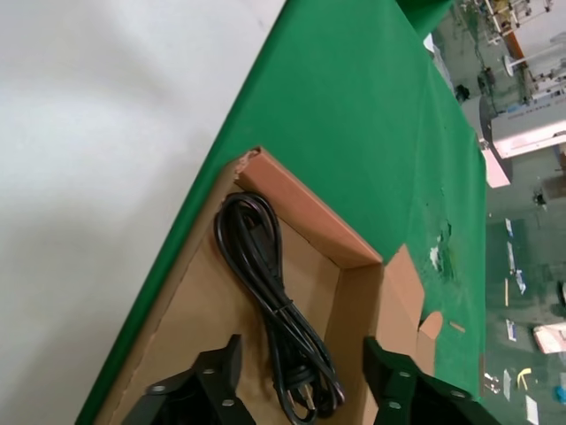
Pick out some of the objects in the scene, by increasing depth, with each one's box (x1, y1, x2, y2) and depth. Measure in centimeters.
- black power cable: [214, 192, 344, 425], 28.4 cm
- brown cardboard box: [96, 149, 442, 424], 36.9 cm

